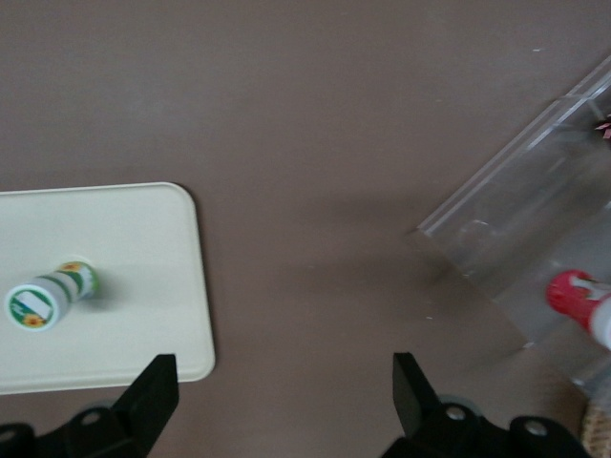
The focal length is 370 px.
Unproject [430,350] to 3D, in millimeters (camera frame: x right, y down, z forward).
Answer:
(166, 168, 507)

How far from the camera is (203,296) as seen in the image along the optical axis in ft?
1.55

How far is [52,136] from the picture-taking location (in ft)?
1.40

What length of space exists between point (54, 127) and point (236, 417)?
17.45 inches

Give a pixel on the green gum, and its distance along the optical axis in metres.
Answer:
[50,295], 0.380 metres

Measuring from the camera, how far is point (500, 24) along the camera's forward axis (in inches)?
16.29

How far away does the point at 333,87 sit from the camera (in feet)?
1.39

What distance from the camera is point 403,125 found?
0.44 m

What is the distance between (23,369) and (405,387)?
57.6 cm

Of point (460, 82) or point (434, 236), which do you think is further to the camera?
point (434, 236)

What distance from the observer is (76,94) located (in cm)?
41.6

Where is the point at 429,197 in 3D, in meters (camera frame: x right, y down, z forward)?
(0.148, -0.039, 0.457)

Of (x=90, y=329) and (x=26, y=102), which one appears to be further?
(x=90, y=329)

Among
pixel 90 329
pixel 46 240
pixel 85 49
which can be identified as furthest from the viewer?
pixel 90 329

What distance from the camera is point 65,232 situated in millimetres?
450

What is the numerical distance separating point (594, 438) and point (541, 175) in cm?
38.5

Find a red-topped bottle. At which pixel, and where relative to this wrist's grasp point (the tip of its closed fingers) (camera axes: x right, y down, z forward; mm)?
[573,297], offset (268, 13, 203)

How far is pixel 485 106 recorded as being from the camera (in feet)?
1.42

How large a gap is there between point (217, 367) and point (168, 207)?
0.23 metres
